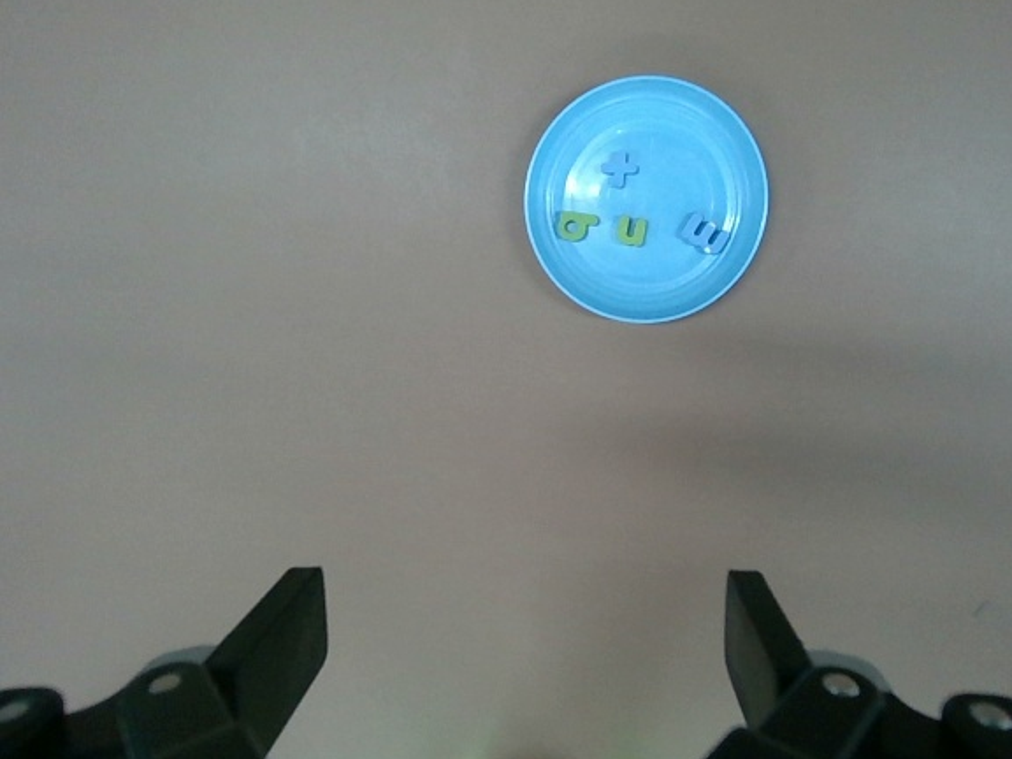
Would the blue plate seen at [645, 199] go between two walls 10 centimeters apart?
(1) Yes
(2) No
(2)
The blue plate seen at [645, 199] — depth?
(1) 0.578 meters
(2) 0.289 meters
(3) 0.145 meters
(1)
